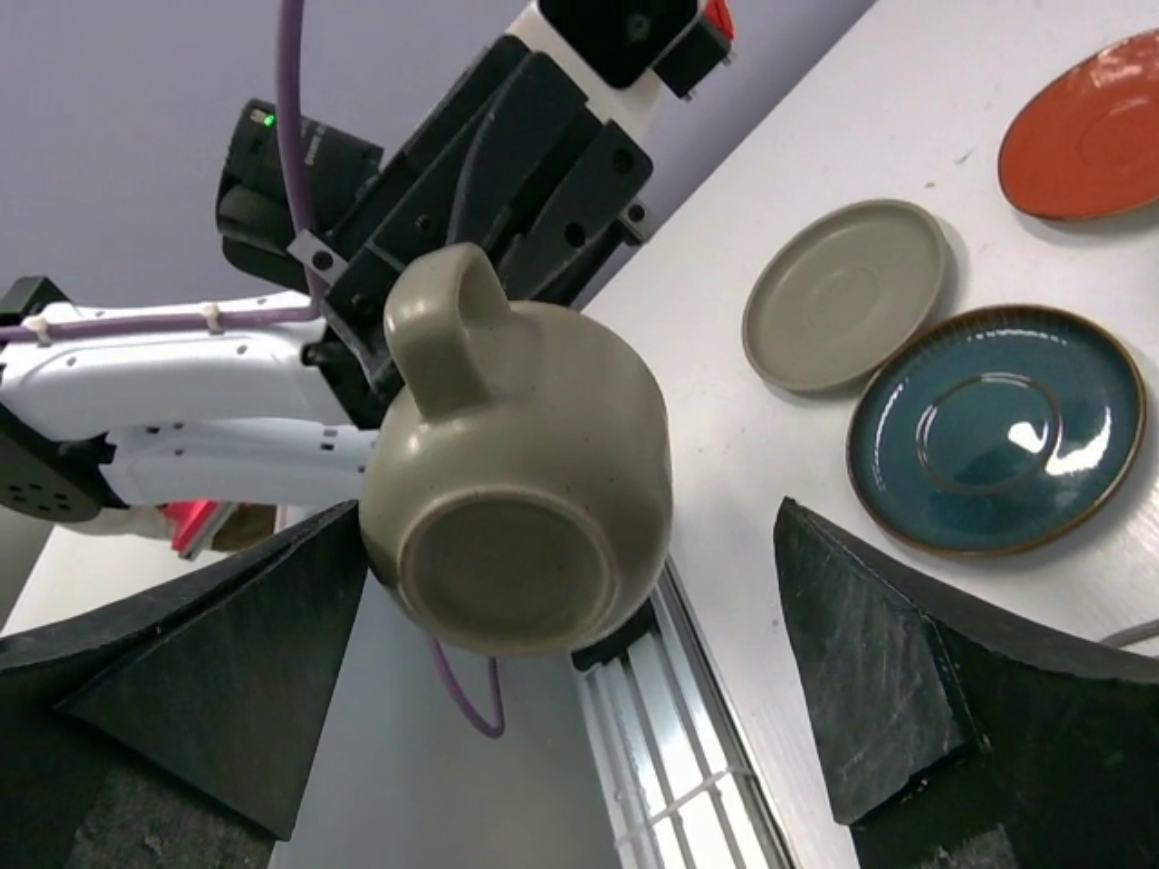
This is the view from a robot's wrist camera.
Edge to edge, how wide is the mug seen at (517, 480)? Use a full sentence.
A gripper closing on the mug seen at (517, 480) needs an opening of about 5.6 cm.
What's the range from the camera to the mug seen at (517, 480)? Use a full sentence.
The distance between the lens and the mug seen at (517, 480) is 11.9 cm.
